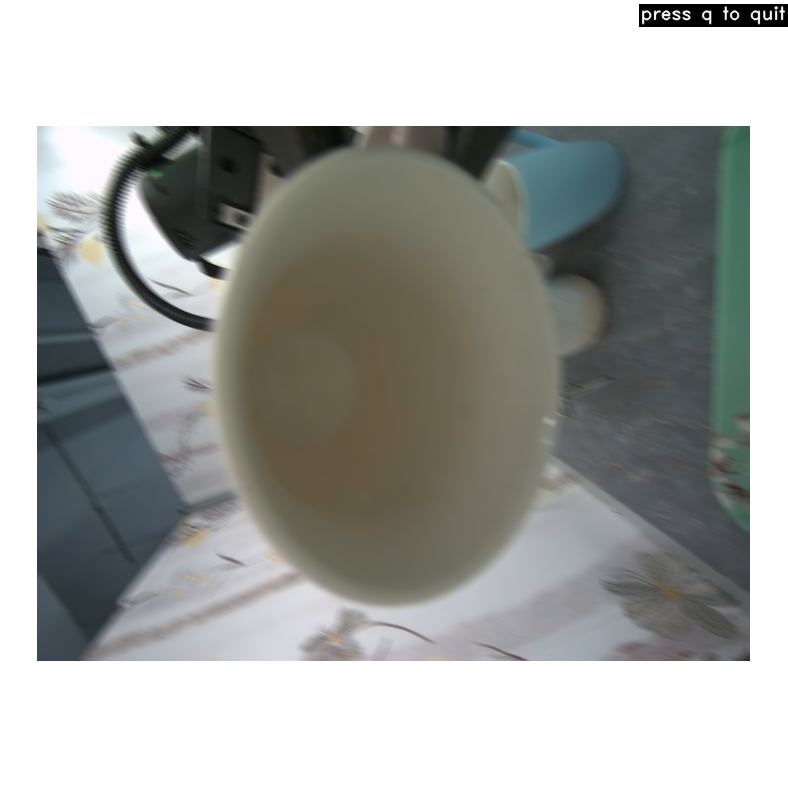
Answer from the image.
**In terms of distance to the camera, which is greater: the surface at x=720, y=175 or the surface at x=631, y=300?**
surface at x=631, y=300

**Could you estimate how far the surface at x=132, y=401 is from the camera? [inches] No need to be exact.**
32

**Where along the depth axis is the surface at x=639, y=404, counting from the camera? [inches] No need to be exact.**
13

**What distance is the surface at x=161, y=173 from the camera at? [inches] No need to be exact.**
7

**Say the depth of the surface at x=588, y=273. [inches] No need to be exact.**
14

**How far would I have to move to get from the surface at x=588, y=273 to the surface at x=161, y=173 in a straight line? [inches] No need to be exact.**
16

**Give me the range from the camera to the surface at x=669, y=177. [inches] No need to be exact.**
10

